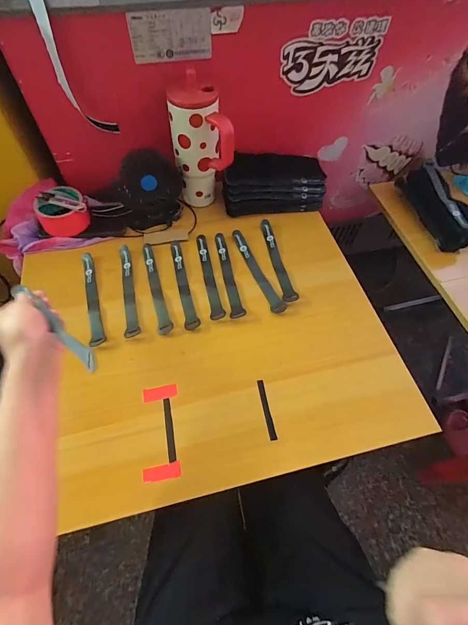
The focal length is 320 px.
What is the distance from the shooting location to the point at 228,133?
0.518 m

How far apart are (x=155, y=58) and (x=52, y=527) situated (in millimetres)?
644

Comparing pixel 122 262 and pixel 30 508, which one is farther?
pixel 122 262

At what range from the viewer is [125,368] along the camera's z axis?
0.494 meters

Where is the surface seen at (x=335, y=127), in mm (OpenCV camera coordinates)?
(214, -396, 677)

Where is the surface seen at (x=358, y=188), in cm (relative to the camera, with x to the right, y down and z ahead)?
(32.6, -32.9, 84.1)

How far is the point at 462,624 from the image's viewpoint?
0.497ft

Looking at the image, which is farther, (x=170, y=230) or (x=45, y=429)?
(x=170, y=230)

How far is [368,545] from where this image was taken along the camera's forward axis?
34.34 inches

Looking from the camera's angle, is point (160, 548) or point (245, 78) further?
point (245, 78)

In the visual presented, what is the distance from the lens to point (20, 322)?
1.142 ft

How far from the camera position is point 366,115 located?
0.660m

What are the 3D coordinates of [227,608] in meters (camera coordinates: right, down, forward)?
(-0.010, 0.390, 0.437)

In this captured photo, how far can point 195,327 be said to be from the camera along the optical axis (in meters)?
0.528

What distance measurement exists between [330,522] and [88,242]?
62.0cm

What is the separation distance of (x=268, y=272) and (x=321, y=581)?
459mm

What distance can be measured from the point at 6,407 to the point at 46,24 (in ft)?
1.639

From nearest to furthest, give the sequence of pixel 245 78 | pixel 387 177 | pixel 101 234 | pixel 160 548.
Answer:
pixel 160 548 < pixel 245 78 < pixel 101 234 < pixel 387 177

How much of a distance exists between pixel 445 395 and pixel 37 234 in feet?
4.050

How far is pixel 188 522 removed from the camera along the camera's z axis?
1.560 ft

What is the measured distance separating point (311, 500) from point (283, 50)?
0.715 metres

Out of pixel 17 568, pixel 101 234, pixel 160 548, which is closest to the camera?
pixel 17 568

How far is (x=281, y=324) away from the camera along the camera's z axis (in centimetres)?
55.6
